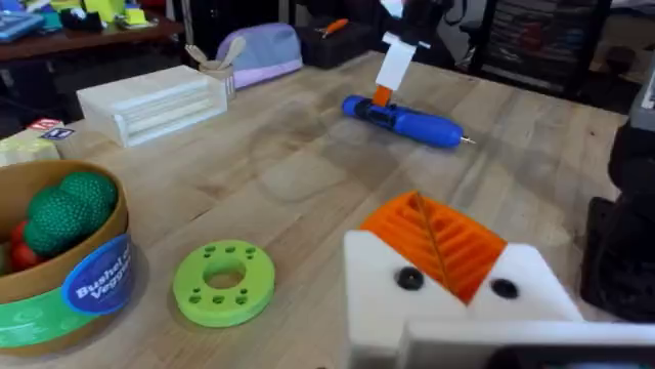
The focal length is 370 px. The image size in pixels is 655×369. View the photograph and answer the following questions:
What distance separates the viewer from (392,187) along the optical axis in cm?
50.0

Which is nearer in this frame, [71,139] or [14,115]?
[71,139]

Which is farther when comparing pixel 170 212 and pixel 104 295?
pixel 170 212

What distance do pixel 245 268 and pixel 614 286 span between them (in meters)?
0.35

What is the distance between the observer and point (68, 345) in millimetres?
286

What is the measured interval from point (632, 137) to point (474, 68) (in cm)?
164.2

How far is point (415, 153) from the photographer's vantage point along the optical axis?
0.58 m

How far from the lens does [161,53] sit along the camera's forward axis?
8.840ft

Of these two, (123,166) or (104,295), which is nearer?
(104,295)

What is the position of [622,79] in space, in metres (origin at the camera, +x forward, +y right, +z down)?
(1.542, 1.233, -0.450)

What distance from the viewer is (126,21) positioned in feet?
4.58

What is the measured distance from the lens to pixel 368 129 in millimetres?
630

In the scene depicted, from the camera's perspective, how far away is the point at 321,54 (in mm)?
836

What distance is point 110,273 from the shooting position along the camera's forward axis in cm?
27.8

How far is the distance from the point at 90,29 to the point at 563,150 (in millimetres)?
1482

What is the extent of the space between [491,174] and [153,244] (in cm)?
45.6

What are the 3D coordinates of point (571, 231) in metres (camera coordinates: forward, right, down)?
(0.454, 0.300, 0.052)

